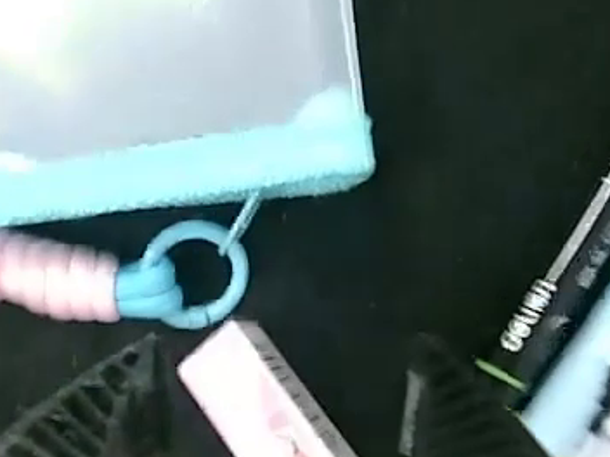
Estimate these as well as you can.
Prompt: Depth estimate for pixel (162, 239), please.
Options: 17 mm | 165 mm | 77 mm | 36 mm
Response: 165 mm

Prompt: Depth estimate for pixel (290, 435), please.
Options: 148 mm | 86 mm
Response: 148 mm

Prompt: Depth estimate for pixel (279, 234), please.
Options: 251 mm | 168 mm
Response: 168 mm

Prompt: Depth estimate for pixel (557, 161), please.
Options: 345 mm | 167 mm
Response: 167 mm

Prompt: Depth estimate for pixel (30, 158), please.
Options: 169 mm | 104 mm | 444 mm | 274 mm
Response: 169 mm

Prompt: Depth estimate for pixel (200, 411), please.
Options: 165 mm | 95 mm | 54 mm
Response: 165 mm

